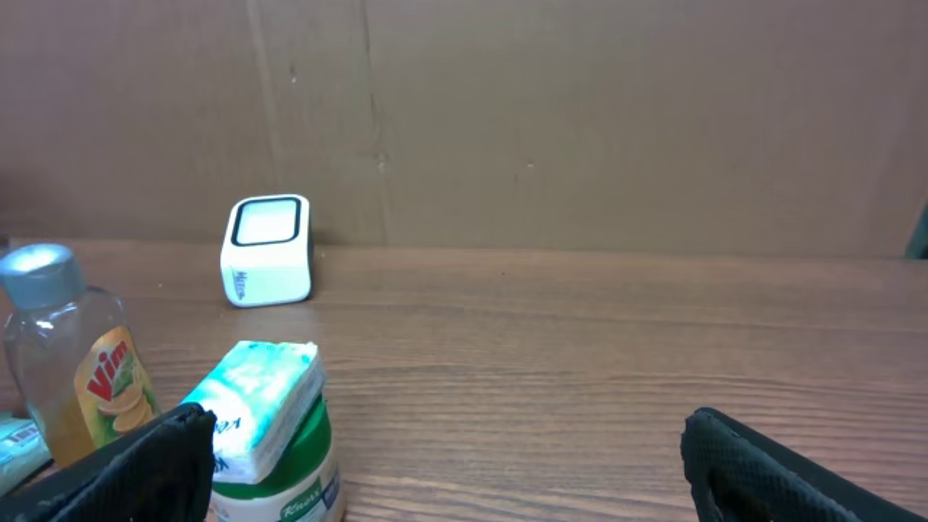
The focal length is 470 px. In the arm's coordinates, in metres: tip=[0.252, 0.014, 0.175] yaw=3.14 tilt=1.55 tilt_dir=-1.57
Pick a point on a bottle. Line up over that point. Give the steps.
Bottle: pixel (73, 355)
Spot straight below the gripper: below the picture
Gap right in the picture: about -0.210 m
Gap up in the picture: about 0.132 m
Picture right, in the arm's axes = (cos(yaw), sin(yaw)) = (cos(3.14), sin(3.14)) = (-1.000, 0.002)
Picture up, in the arm's axes = (-sin(yaw), cos(yaw)) = (-0.002, -1.000)
Move = gap right * picture right + gap up * picture up = -0.210 * (-1.000, 0.002) + 0.132 * (-0.002, -1.000) = (0.210, -0.132) m
New position = tip + move = (0.252, 0.014) + (0.210, -0.132) = (0.462, -0.118) m
Distance to move = sqrt(0.210^2 + (-0.132)^2) = 0.248 m
Lined up before moving (within 0.02 m)? 0.248 >= 0.02, so no
